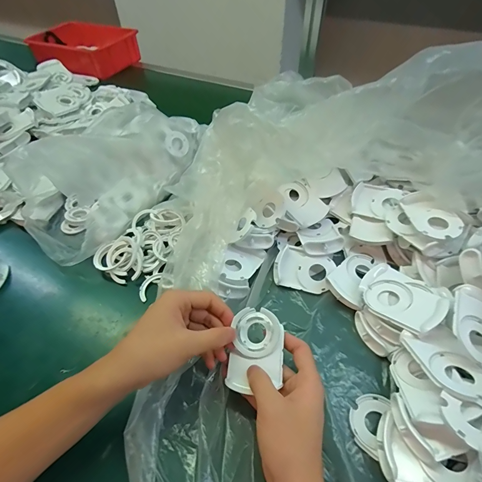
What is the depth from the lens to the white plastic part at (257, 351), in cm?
31.2
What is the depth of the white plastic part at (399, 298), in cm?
36.0
